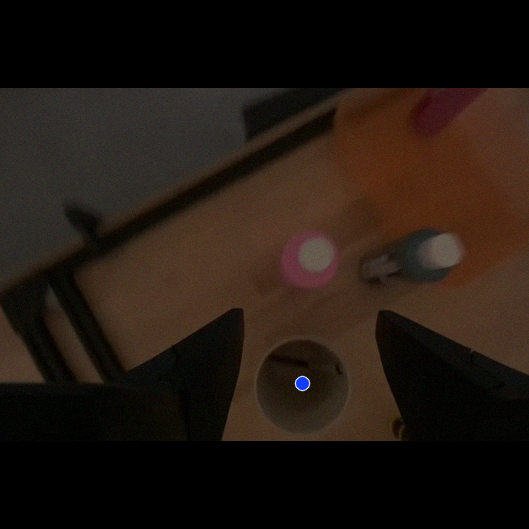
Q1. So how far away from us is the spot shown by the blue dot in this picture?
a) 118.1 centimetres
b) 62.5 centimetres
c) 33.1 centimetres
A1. c

